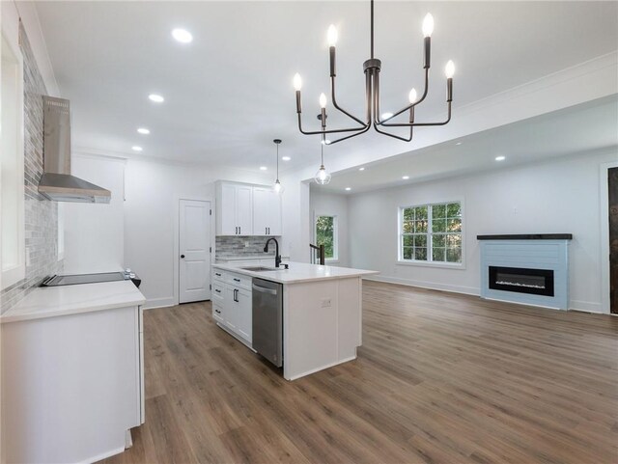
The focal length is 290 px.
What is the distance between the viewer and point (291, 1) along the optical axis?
1.85 metres

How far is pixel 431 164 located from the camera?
5.60 meters

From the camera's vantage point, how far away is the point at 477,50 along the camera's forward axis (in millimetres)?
2311

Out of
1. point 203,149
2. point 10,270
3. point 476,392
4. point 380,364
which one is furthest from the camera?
point 203,149

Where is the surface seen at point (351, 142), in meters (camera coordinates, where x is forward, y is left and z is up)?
(4.42, -0.66, 1.37)

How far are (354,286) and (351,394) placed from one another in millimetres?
1049

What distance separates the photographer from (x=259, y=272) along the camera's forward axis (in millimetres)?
3131

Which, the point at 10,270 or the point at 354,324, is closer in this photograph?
the point at 10,270

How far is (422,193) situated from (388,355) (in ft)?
17.6

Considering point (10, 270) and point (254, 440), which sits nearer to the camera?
point (10, 270)

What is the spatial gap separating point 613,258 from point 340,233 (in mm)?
6196

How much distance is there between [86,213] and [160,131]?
58.0 inches

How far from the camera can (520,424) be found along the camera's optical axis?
6.48ft

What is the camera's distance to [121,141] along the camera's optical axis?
4.49 meters

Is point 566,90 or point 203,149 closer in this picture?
point 566,90

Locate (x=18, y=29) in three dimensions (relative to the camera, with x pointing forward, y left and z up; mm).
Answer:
(1700, 1704, 1191)

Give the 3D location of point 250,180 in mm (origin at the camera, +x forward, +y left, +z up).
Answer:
(6473, 1306, 1144)

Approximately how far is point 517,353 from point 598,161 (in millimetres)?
4055

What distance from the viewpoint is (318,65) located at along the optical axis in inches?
99.0

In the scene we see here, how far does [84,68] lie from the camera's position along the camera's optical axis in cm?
257

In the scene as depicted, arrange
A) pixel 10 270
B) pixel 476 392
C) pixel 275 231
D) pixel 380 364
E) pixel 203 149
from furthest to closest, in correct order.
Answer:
1. pixel 275 231
2. pixel 203 149
3. pixel 380 364
4. pixel 476 392
5. pixel 10 270

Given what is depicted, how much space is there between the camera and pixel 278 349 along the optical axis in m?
2.69

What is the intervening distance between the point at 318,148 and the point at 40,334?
4.06 m
